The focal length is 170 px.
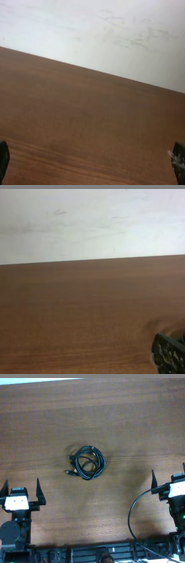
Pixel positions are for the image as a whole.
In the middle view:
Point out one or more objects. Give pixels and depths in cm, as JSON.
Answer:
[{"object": "white wall", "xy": [75, 220], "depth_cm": 55.3}]

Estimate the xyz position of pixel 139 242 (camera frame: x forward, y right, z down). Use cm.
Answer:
(61.2, 16.4, -14.0)

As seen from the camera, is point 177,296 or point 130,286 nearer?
point 177,296

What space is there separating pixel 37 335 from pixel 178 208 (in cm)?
57.2

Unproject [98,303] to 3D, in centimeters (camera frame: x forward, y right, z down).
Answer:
(39.7, 1.4, 5.1)

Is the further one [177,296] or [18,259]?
[18,259]

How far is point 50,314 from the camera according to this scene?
364 mm

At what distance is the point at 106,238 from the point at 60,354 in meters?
0.432

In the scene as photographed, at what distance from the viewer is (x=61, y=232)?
0.569 metres

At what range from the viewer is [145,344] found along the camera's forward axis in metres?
0.299

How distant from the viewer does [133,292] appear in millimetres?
435

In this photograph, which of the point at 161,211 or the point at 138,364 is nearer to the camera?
the point at 138,364

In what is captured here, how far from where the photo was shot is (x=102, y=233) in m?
0.583

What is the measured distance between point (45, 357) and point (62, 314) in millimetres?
106

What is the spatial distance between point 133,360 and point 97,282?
0.247m

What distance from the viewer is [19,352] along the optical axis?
0.279 metres

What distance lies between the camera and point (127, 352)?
0.283m

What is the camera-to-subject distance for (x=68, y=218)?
0.549 m
